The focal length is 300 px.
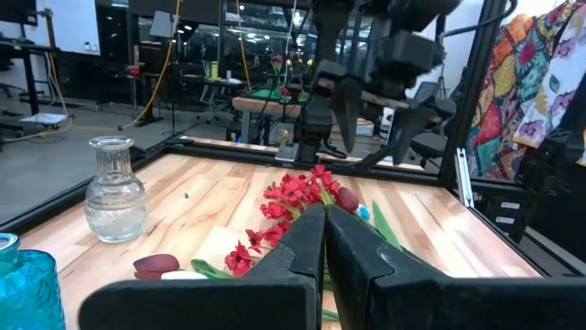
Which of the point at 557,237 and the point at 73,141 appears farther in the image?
the point at 73,141

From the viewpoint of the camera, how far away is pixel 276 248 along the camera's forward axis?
7.2cm

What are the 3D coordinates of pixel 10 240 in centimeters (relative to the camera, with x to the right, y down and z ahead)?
(-19.5, 5.0, 20.0)

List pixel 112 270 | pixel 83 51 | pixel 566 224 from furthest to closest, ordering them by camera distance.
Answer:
pixel 83 51 > pixel 566 224 > pixel 112 270

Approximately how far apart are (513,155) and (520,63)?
817 mm

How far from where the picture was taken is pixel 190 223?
1.512 feet

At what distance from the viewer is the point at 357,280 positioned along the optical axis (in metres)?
0.067

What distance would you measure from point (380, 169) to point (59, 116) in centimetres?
421.7

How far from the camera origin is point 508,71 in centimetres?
275.9

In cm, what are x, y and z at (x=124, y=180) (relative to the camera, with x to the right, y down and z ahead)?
(-22.1, 1.6, 38.1)

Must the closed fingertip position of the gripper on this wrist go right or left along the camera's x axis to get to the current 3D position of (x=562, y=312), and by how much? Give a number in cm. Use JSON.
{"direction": "right", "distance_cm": 2.2}

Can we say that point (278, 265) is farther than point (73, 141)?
No

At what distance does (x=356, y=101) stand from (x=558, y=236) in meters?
2.959

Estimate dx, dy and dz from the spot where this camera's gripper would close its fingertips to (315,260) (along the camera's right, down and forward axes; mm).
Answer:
(-6, 2, -44)

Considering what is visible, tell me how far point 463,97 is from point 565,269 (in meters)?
2.256

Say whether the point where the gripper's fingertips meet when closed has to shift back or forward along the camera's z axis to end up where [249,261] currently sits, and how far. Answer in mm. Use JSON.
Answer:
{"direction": "forward", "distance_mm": 243}

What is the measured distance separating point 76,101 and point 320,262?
5791mm

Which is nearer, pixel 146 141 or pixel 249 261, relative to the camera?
pixel 249 261

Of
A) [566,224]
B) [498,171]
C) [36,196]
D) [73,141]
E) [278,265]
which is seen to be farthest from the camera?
[73,141]

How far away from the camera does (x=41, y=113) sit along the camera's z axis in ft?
12.044

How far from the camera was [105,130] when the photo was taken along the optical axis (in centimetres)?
373.8

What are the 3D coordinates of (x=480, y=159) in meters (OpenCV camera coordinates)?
(1.957, -0.082, 3.124)

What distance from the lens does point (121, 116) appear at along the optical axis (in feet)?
14.538

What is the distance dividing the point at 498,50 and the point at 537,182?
2.859 m

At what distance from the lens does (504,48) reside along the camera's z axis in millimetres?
2857

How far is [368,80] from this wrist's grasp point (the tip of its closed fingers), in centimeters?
29.6

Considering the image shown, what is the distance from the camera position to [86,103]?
15.272 ft
